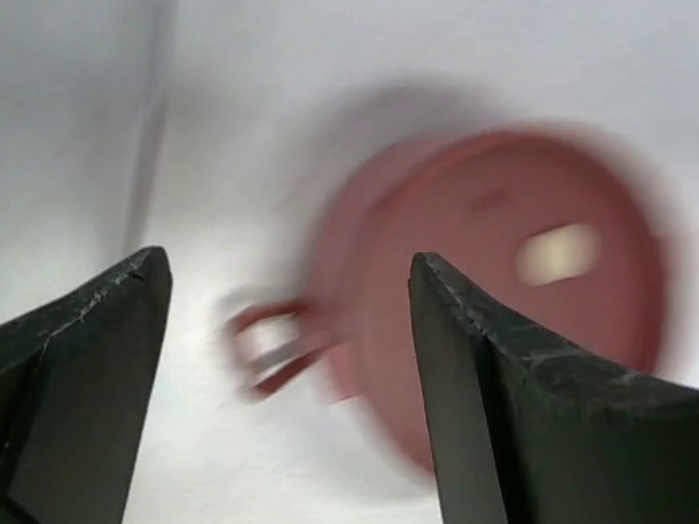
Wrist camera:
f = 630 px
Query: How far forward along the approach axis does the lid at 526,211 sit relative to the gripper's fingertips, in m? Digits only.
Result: 0.063
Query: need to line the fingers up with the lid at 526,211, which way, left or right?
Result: right
